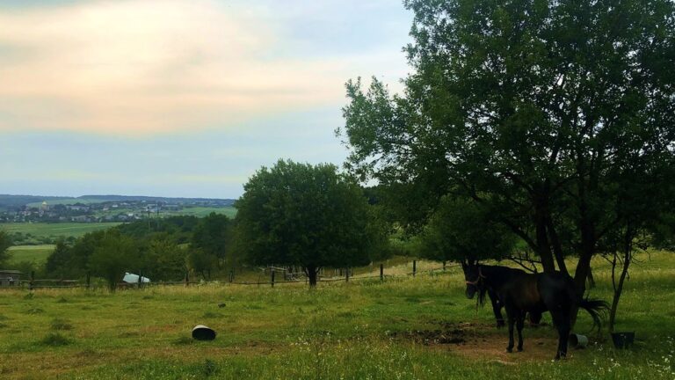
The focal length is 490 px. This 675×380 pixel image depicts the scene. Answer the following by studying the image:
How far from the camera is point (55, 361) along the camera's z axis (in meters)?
11.4

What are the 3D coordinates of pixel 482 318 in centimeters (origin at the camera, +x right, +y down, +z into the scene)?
(512, 456, 1742)

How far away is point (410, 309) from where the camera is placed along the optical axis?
20656 mm

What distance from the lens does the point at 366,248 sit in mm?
41094

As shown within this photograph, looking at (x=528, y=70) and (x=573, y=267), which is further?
(x=573, y=267)

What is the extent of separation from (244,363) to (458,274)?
32.8 m

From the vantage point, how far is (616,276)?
2736cm

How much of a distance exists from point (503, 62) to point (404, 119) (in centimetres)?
305

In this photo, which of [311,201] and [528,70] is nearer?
[528,70]

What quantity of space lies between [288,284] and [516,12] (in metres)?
36.0

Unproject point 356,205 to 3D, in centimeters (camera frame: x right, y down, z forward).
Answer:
(159, 130, 4150)

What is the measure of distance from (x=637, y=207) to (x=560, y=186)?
1.81 metres

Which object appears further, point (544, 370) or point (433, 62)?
point (433, 62)

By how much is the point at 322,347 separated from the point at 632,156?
8215 mm

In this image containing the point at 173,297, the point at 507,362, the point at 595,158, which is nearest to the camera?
the point at 507,362

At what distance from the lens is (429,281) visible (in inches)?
1257

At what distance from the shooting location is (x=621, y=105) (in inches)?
428

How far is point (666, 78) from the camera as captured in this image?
35.9 ft

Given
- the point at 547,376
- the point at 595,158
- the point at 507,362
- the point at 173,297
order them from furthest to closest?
the point at 173,297 → the point at 595,158 → the point at 507,362 → the point at 547,376

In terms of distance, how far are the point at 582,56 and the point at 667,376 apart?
6785 mm

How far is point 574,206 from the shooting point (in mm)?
11727

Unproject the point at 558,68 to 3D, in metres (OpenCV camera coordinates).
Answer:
(5.14, -2.83, 11.44)

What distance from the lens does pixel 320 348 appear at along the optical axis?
1075cm
